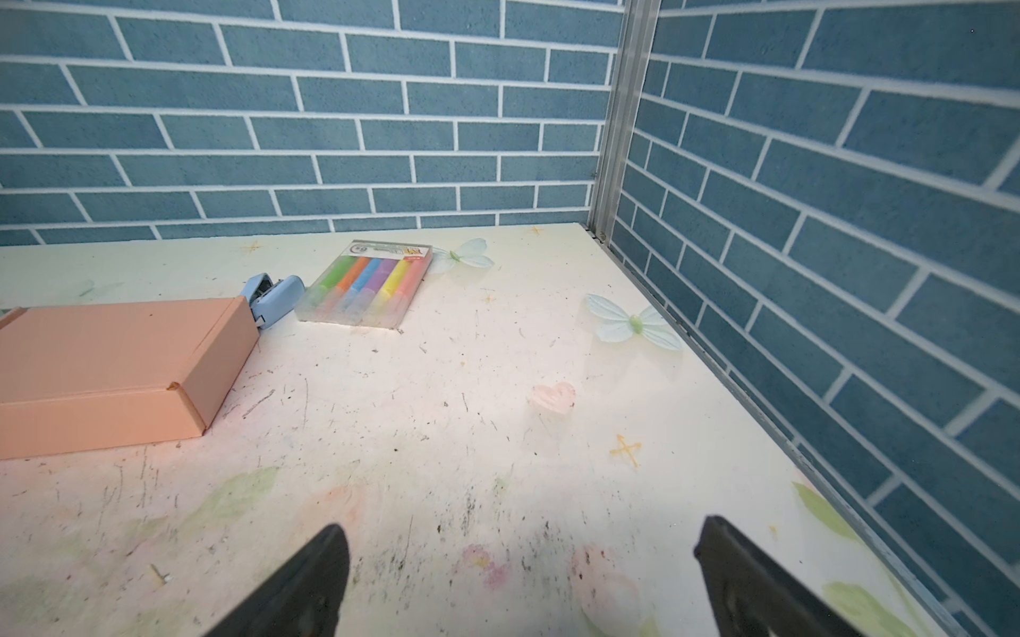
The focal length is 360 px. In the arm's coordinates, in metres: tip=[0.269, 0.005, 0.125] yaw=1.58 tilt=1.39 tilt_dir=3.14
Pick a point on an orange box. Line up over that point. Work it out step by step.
Orange box: at (111, 369)
Going straight down, the gripper lands: below the image
Error right in the image ≈ -0.264 m
Error up in the image ≈ 0.135 m
Image right, in the arm's axes = (cos(yaw), sin(yaw)) = (cos(1.58), sin(1.58)) = (-0.009, 1.000)
Image up, in the arm's axes = (-sin(yaw), cos(yaw)) = (-1.000, -0.009)
Move = error right × image right + error up × image up = -0.264 × (-0.009, 1.000) + 0.135 × (-1.000, -0.009) = (-0.133, -0.265) m
Target = tip + move = (0.269, 0.005) + (-0.133, -0.265) = (0.136, -0.260) m
Length of the move = √((-0.133)² + (-0.265)²) = 0.297 m
Lined up before the move (within 0.02 m)? 0.297 ≥ 0.02, so no
